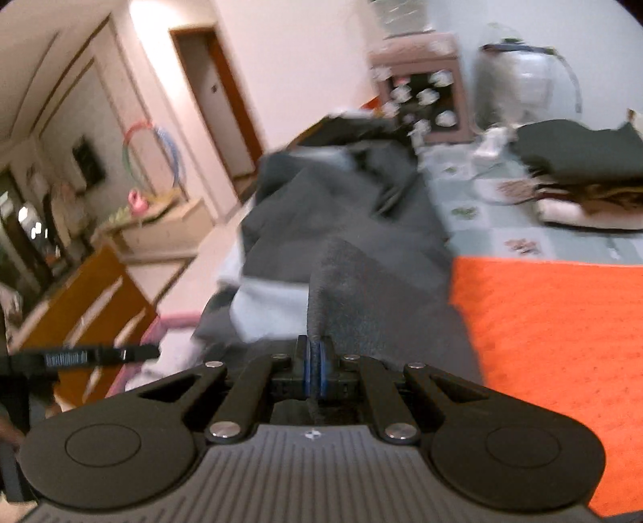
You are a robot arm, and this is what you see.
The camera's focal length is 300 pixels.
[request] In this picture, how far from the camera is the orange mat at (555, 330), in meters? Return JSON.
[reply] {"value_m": 0.27}
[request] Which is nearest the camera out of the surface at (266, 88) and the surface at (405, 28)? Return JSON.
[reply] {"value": "surface at (405, 28)"}
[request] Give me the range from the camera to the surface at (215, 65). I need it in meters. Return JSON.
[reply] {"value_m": 3.03}
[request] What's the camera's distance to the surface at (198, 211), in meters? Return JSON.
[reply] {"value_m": 2.76}
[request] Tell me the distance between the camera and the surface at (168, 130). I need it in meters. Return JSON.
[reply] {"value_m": 2.37}
